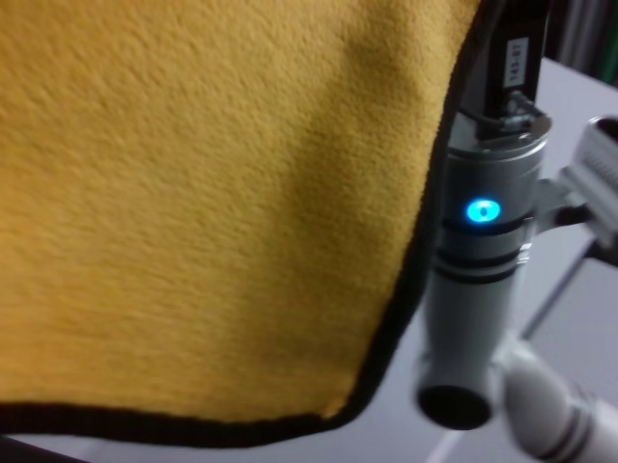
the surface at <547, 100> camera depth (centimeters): 97.6
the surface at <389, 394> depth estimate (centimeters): 83.5
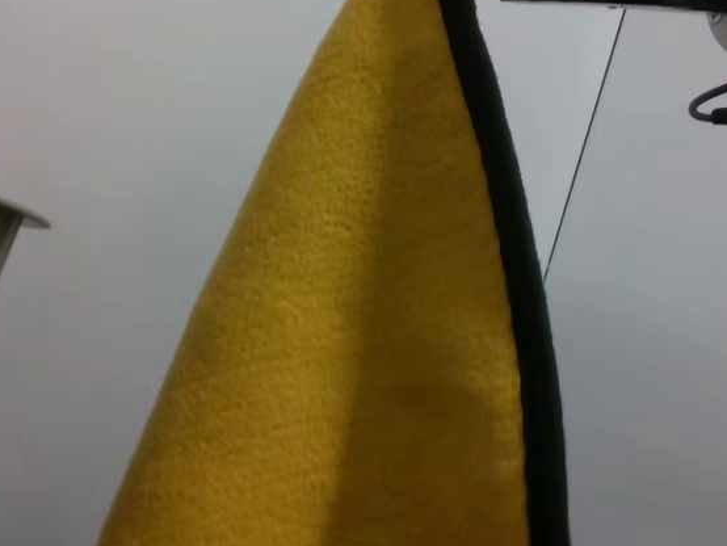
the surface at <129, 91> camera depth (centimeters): 55.7
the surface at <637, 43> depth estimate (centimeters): 92.2
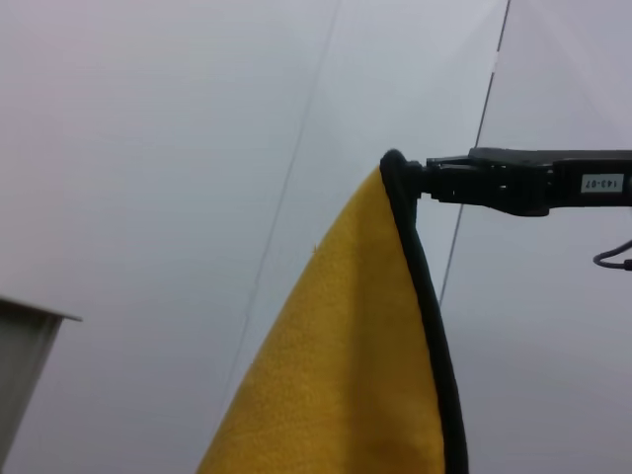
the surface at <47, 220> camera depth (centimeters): 54.4
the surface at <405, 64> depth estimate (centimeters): 88.6
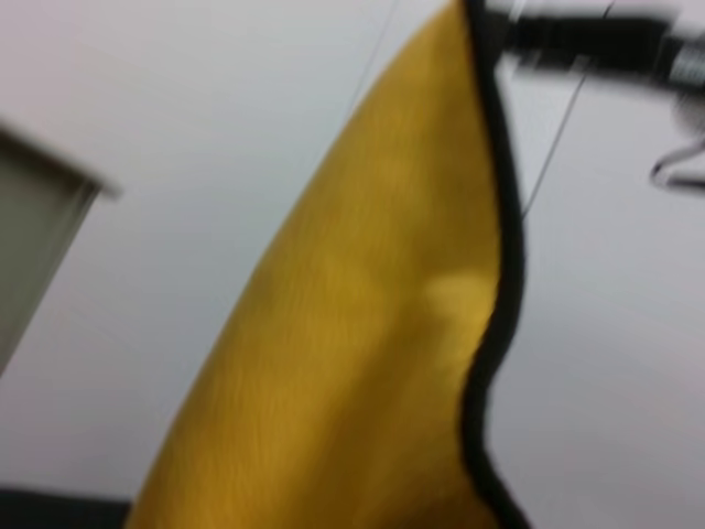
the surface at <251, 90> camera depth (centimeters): 60.6
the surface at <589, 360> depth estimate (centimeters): 83.5
